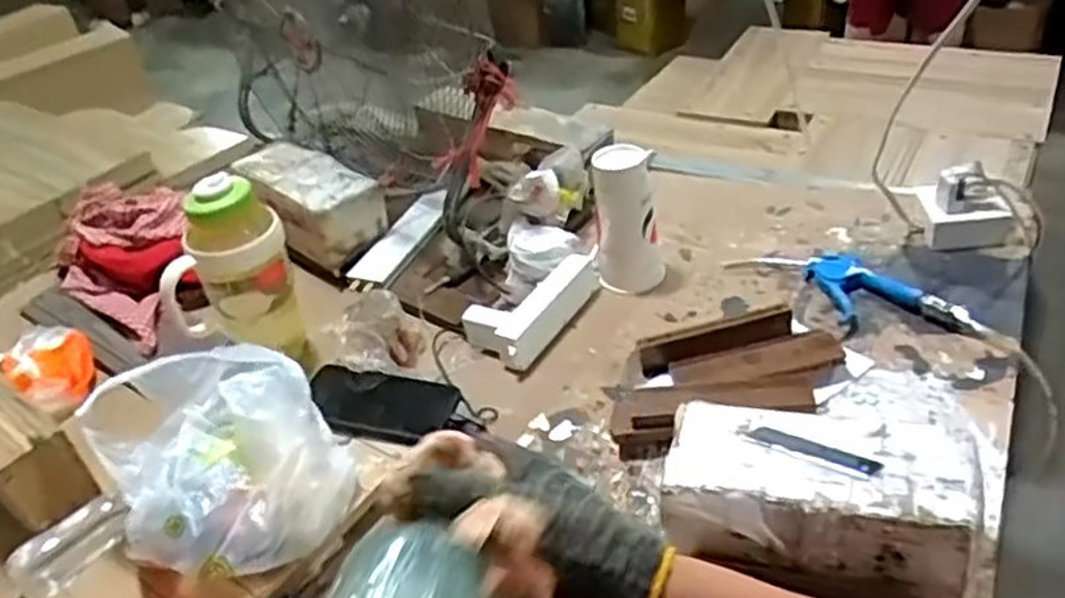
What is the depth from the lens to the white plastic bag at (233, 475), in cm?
74.8
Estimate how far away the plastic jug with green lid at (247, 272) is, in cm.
93.2
